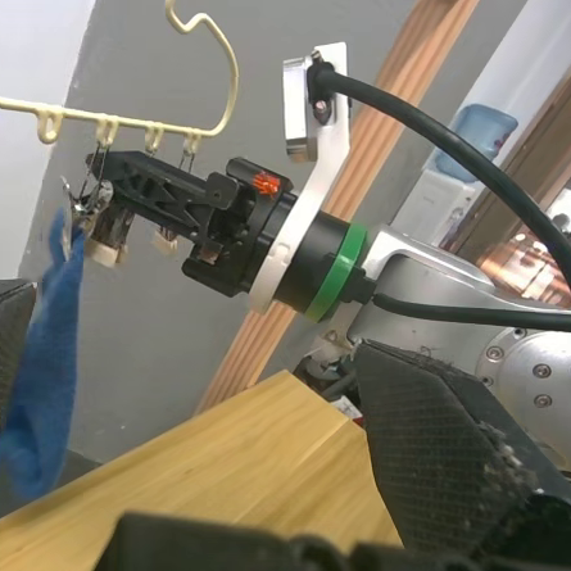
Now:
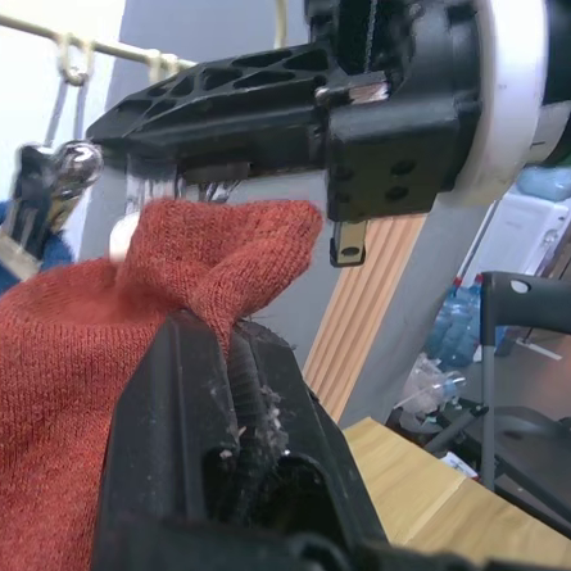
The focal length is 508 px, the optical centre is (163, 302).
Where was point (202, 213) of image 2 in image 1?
moved
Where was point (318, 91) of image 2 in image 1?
moved
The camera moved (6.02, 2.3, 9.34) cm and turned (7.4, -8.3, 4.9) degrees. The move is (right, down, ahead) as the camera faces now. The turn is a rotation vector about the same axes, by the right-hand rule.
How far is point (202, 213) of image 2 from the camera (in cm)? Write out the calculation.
Same point in image 1: it moved, so can't triangulate
Estimated depth ≈ 11.3 cm
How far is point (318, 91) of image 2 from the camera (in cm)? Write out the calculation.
Same point in image 1: it moved, so can't triangulate
Estimated depth ≈ 11.4 cm
